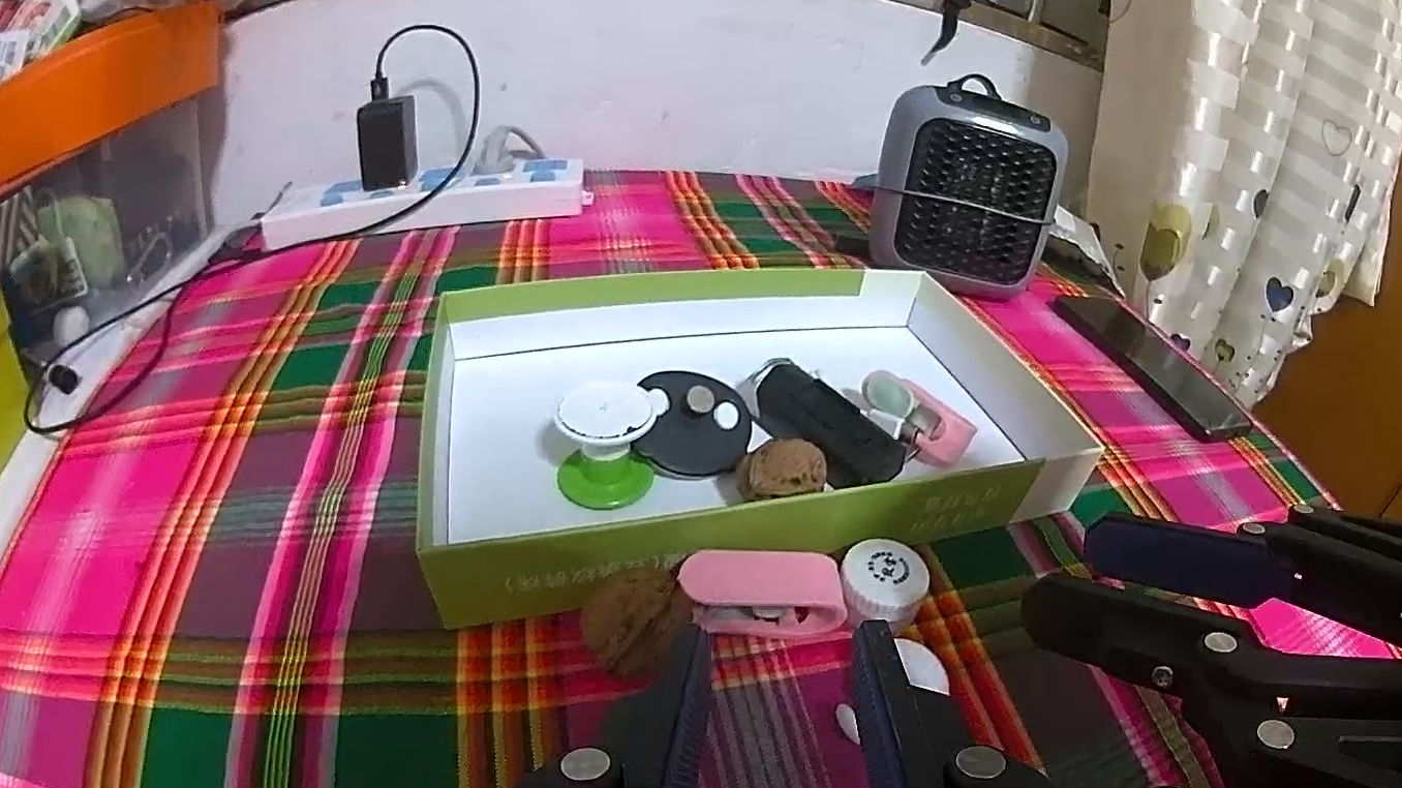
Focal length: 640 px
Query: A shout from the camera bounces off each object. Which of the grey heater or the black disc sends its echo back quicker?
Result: the black disc
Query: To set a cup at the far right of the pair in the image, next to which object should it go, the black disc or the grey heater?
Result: the grey heater
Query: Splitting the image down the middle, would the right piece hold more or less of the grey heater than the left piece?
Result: more
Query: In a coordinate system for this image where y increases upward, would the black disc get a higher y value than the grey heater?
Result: no
